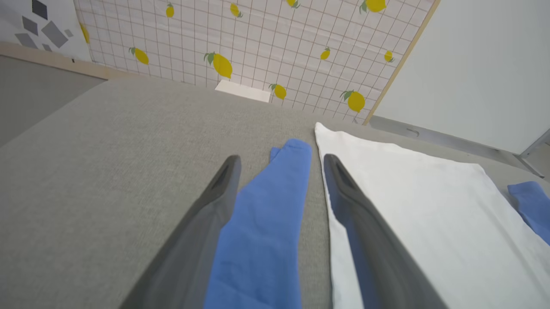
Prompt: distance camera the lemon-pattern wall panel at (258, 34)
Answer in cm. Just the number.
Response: 78.9

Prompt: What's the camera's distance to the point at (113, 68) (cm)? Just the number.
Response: 92.1

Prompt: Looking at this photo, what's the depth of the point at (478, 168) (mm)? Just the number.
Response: 425

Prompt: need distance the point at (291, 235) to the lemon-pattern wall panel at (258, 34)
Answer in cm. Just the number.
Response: 77.3

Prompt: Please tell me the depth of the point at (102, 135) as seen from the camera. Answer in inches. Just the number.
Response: 11.1

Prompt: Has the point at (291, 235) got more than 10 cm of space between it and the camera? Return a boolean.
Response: true

